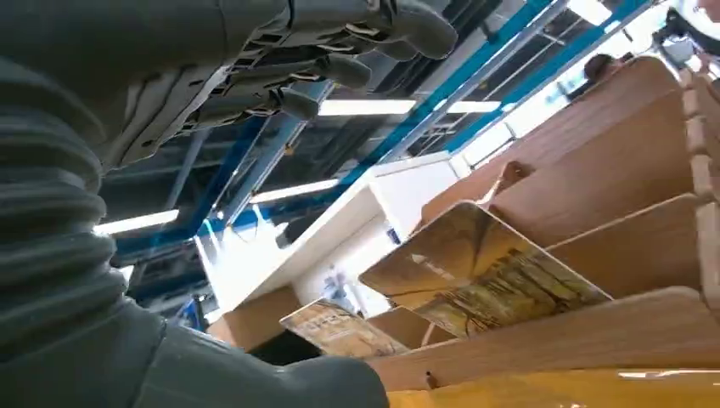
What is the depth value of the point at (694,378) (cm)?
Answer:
~7.9 cm
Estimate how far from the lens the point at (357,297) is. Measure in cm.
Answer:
~85.9 cm
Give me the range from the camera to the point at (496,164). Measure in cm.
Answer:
~25.0 cm
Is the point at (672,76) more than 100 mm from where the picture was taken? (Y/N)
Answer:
Y
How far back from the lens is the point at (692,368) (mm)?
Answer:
~80 mm
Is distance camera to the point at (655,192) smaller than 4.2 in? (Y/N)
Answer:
N
